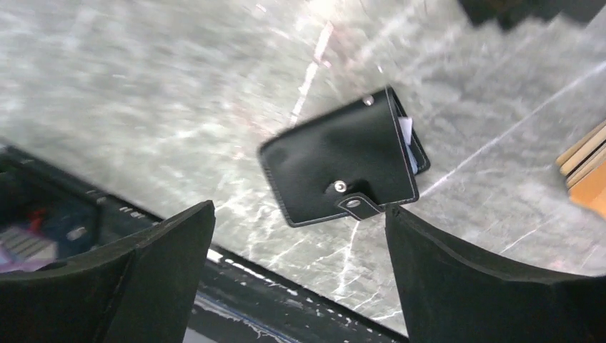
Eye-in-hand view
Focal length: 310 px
If the end effector travels 2 inches straight along where it's pointed, does it stop short of the black card holder at (x=337, y=166)?
A) No
B) Yes
Answer: B) Yes
Tell me whether the silver snap at (x=339, y=185) is left or right of the end effector.
A) right
B) left
Answer: A) right
How far ahead of the fingertips is the silver snap at (x=339, y=185), measured along the gripper's pointing direction?
A) 2 inches
B) 1 inch
C) 4 inches
Answer: A) 2 inches
In this picture, the black card holder at (x=337, y=166) is left of the gripper or right?
A) left
B) right
Answer: B) right
